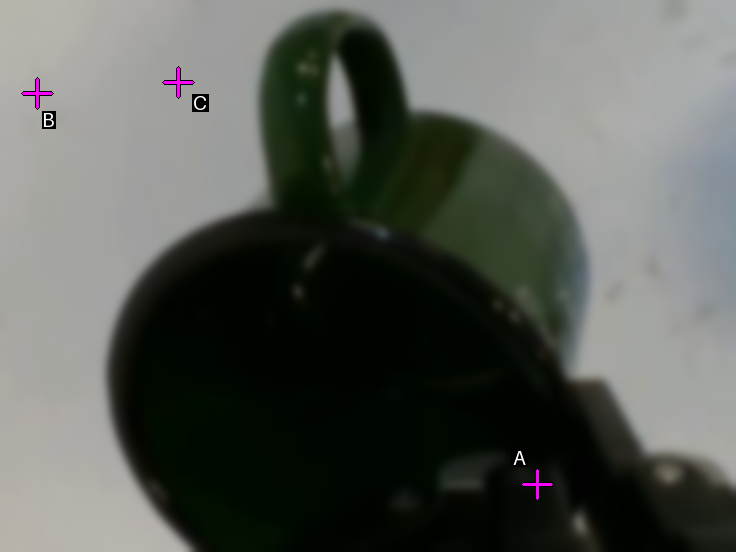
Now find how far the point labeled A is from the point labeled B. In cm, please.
38.1
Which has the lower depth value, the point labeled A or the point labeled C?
point labeled A
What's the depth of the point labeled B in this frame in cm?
46.8
